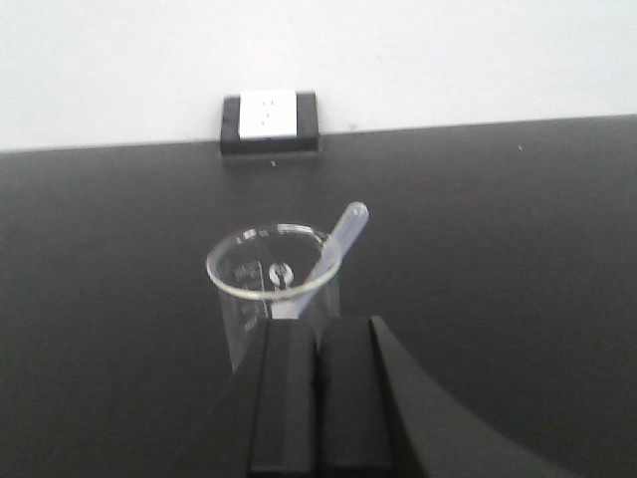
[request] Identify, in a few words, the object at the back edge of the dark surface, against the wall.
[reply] Black block with white top
[request] From this vantage point, how far off is the pale plastic dropper at (338, 245), in inches? A rough figure will do. Tell me briefly.
[reply] Around 10 inches.
[request] I'd like the distance from the camera to the black counter at (497, 249). Answer in inches. A rough figure will do. Tell me briefly.
[reply] It's about 18 inches away.
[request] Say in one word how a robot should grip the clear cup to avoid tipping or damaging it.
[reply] Gently
[request] What's the range from the camera to the spot at (35, 127), in inches? A rough figure will do. Tell me briefly.
[reply] It's about 32 inches away.
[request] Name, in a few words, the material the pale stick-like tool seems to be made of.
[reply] Translucent plastic
